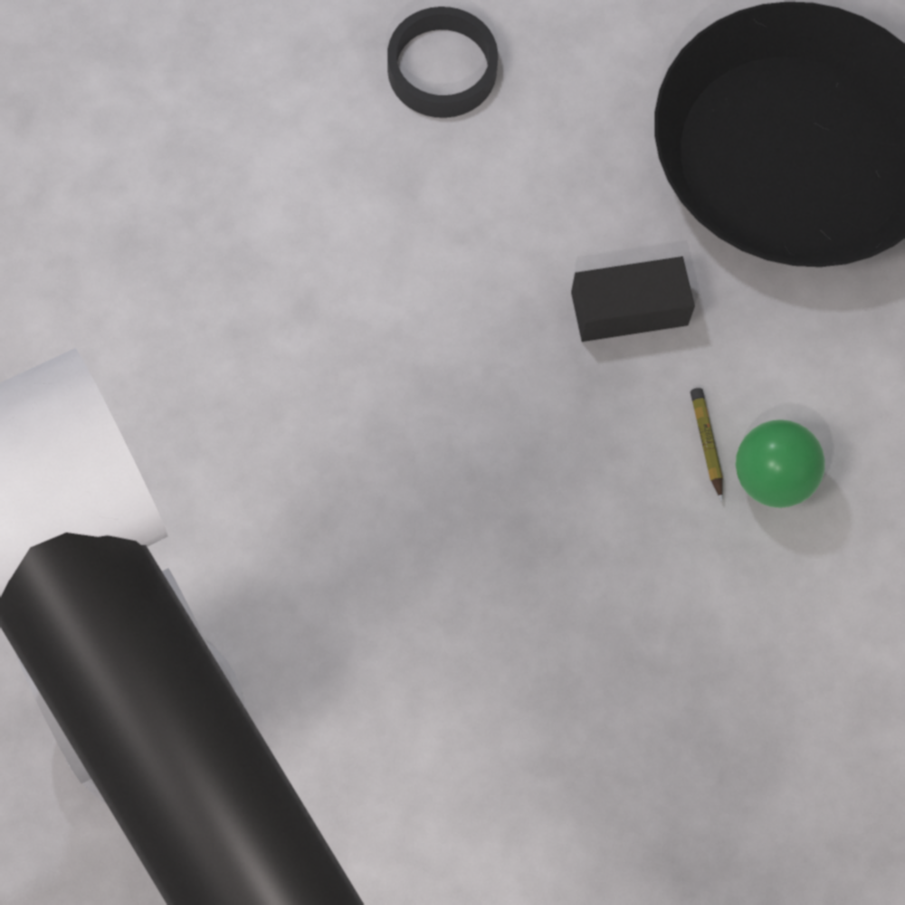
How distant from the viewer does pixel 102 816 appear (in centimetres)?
137.1

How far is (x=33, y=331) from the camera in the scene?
149.6 cm

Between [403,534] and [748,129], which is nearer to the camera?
[403,534]

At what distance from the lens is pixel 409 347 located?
4.921 ft

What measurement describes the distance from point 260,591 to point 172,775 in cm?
56.4

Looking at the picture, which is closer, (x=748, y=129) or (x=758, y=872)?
(x=758, y=872)

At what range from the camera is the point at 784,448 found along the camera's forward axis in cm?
140.8

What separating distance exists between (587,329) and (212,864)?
71.1cm

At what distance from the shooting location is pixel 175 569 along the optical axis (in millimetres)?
1434

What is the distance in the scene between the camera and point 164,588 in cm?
90.2

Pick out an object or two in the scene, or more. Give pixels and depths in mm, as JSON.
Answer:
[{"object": "pencil", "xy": [707, 439], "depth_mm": 1470}, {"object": "box", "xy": [632, 299], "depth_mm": 1475}]

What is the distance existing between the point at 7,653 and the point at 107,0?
22.13 inches

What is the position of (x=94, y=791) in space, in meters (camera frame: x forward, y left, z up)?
(1.345, 0.253, -0.239)

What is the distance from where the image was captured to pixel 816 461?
4.643 ft

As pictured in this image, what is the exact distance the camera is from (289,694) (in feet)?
4.61

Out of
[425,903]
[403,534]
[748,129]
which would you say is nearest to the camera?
[425,903]

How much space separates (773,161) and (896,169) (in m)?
0.10

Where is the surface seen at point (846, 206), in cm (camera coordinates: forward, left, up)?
(154.6, -32.0, 19.9)
